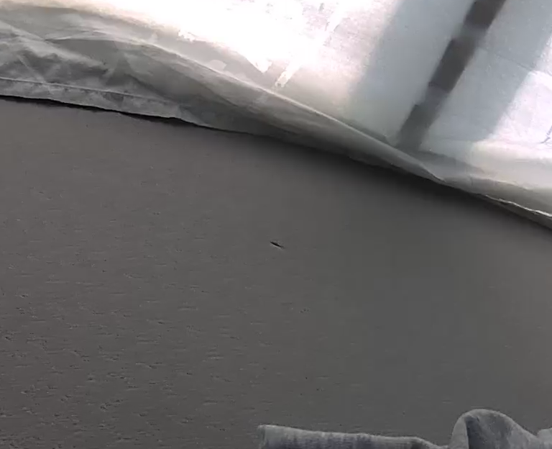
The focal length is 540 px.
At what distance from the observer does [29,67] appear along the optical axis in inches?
10.92

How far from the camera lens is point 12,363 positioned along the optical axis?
6.47 inches

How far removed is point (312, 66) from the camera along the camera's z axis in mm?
291

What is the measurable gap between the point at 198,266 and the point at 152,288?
2.3 cm

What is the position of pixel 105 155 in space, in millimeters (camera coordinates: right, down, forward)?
(-83, -37, 256)

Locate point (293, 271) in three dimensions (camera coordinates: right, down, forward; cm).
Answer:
(0.8, 2.0, 23.1)

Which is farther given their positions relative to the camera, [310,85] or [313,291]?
[310,85]

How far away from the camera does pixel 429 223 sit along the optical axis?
0.951 feet

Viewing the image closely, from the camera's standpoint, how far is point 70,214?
0.222m

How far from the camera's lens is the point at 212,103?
0.291 metres

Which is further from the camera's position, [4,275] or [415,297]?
[415,297]

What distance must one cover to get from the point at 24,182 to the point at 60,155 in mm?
26

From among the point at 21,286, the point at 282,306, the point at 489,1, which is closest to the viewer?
the point at 21,286

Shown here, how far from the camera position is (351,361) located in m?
0.204

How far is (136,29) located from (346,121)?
0.429 ft

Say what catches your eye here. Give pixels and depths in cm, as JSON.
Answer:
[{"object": "grey bench", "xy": [18, 288], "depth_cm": 18.7}]

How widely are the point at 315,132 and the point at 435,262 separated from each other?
0.096m

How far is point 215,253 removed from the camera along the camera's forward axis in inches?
8.92
